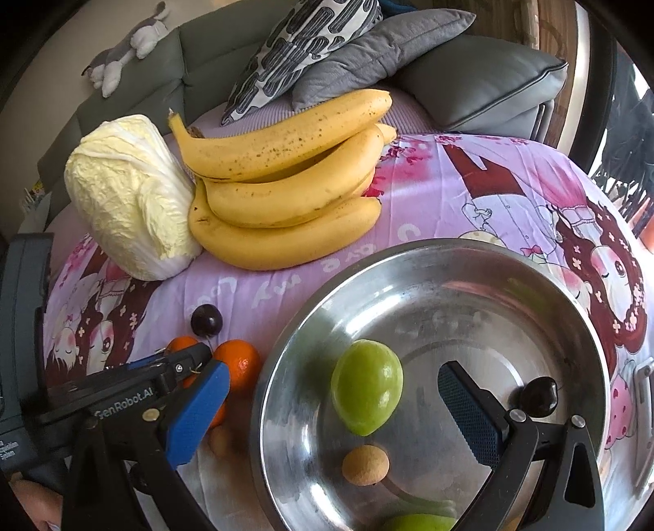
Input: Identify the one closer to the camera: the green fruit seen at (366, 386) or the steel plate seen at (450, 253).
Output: green fruit
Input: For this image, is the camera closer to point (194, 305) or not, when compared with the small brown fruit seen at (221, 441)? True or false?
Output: false
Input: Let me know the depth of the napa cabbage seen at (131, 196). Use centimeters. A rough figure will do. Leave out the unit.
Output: 13
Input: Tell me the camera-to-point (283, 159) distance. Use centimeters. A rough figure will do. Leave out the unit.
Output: 17
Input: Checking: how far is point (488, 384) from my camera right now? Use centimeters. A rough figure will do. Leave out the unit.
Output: 13
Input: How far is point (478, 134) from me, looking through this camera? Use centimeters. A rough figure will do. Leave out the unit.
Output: 30
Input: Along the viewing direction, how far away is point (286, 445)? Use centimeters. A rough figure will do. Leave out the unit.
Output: 12
